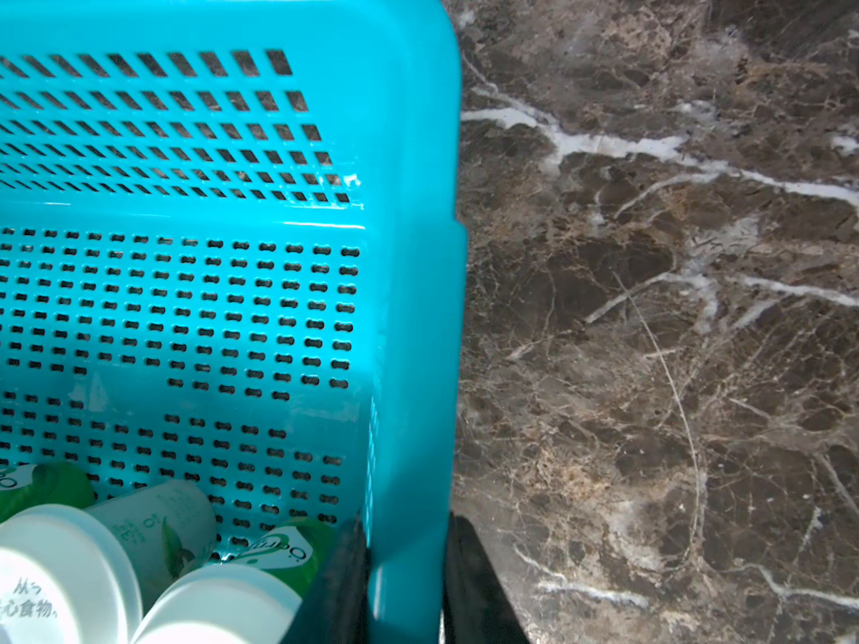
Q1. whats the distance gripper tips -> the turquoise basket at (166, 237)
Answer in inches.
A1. Close to 7.3 inches.

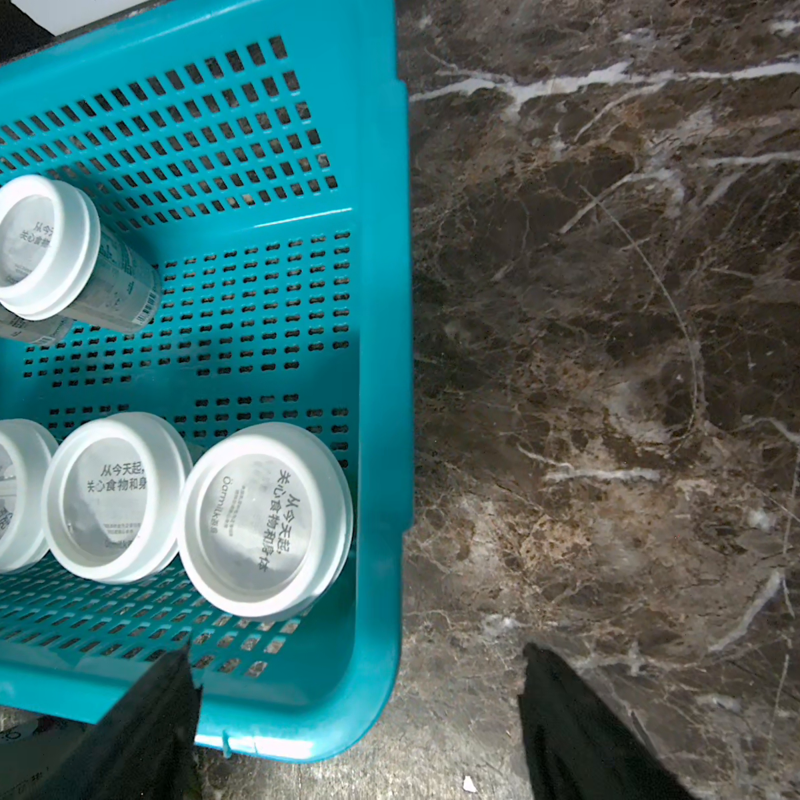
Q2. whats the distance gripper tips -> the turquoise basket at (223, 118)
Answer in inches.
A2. Close to 9.3 inches.

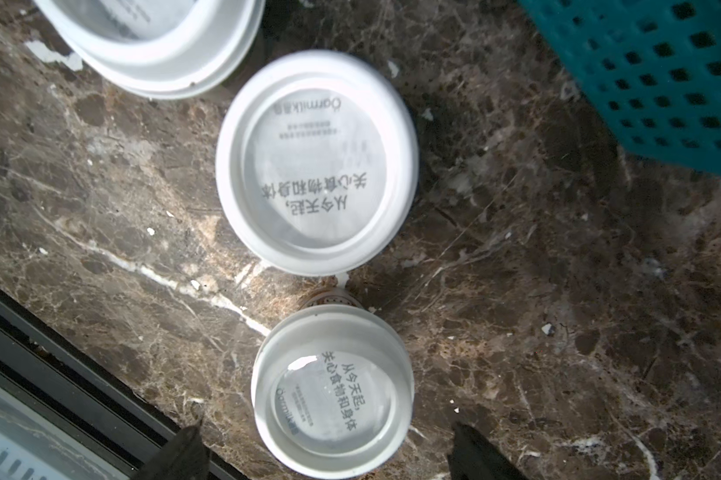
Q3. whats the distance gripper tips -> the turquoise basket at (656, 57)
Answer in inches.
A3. Close to 6.7 inches.

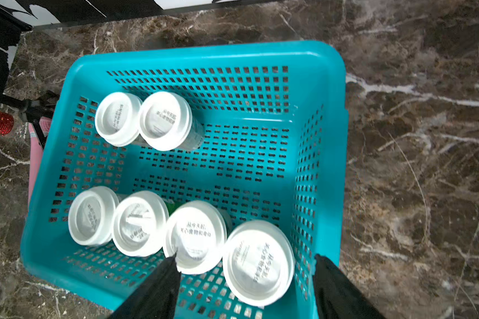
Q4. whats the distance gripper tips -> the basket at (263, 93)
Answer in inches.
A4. Close to 7.5 inches.

